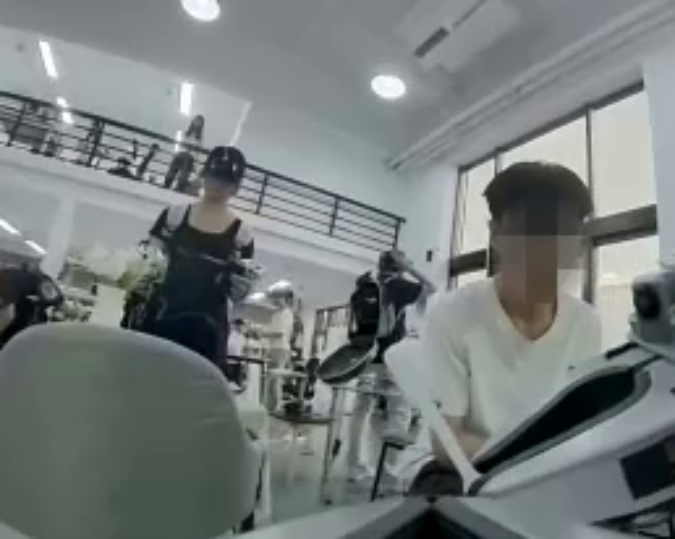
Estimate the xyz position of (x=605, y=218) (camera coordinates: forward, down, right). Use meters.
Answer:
(3.678, -0.630, 2.892)

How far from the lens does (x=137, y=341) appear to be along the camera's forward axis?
0.403 meters

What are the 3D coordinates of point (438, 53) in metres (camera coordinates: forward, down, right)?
(4.843, -2.902, 1.216)

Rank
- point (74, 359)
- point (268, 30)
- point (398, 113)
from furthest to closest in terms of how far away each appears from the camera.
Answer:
point (398, 113), point (268, 30), point (74, 359)

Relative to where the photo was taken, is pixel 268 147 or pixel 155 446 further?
pixel 268 147

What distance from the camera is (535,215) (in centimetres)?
64.1

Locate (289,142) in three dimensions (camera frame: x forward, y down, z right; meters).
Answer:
(6.565, -2.086, -0.831)

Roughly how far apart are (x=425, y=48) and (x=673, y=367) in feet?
17.082

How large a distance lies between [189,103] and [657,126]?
702.3cm

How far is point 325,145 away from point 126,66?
350.9 cm

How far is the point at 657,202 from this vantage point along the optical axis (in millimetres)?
2872

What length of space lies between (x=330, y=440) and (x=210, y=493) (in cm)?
222.2

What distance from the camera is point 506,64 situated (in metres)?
4.857

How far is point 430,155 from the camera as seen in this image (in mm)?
6501

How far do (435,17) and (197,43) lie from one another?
363.1 centimetres

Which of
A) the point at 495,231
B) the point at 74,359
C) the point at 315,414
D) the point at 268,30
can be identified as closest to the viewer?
the point at 74,359

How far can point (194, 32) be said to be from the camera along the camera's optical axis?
5.680m

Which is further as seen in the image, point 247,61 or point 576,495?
point 247,61

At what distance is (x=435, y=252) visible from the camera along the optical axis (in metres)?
6.270

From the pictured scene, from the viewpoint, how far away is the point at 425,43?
14.426ft

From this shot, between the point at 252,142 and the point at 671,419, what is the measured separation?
22.179 feet

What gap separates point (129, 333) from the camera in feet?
1.310

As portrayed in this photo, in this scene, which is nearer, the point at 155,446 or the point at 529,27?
the point at 155,446
